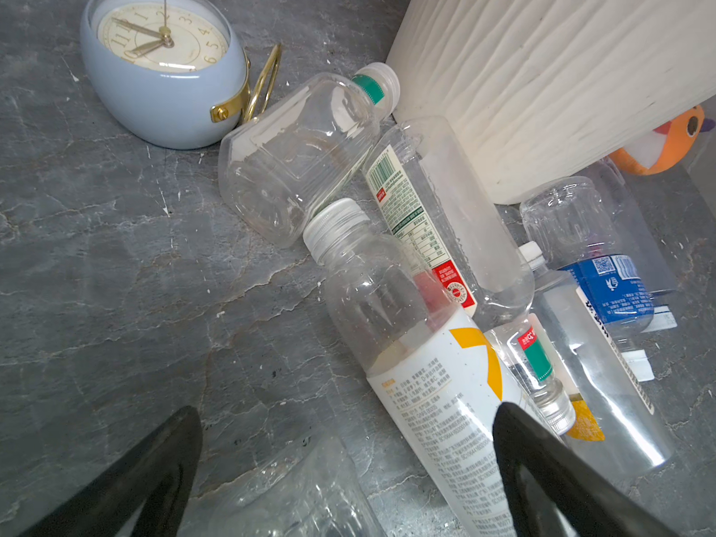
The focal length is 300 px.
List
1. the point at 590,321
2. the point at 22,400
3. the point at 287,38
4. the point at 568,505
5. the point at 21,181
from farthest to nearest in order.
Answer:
the point at 287,38, the point at 590,321, the point at 21,181, the point at 22,400, the point at 568,505

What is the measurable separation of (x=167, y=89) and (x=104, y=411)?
15.4cm

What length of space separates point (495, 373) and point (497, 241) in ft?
0.269

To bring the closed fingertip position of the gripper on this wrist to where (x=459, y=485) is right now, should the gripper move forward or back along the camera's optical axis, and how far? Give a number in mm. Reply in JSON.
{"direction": "forward", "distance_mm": 50}

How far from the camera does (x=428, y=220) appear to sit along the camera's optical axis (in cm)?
19.0

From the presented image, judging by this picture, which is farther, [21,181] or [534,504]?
[21,181]

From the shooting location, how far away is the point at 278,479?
0.157 metres

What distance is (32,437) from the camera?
127mm

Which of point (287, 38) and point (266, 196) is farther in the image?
point (287, 38)

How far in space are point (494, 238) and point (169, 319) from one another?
0.651 ft

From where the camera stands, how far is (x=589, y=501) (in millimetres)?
64

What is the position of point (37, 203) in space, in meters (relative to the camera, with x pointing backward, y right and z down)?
(-0.153, -0.171, -0.032)

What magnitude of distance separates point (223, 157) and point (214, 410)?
0.408 ft

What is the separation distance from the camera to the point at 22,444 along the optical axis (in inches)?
4.95

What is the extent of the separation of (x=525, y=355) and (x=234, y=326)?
176 mm

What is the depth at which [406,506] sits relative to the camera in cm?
18.0

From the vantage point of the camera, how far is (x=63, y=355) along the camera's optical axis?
0.458 ft

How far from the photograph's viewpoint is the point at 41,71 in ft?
0.573

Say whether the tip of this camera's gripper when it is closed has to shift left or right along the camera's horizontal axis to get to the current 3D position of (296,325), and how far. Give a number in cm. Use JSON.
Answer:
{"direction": "left", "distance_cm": 3.5}

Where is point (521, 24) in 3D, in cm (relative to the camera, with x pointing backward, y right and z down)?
(-18.1, 10.0, -14.0)

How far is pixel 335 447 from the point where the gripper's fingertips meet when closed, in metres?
0.092

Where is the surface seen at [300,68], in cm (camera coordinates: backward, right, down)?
(-26.4, -5.2, -17.0)

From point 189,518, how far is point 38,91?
0.239 meters

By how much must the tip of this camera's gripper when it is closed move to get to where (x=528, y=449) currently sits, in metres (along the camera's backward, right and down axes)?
(0.016, 0.047, -0.004)

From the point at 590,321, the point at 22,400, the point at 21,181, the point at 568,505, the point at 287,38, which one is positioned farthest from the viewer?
the point at 287,38

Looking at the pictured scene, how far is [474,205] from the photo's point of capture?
19.8 cm

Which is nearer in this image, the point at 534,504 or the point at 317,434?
the point at 534,504
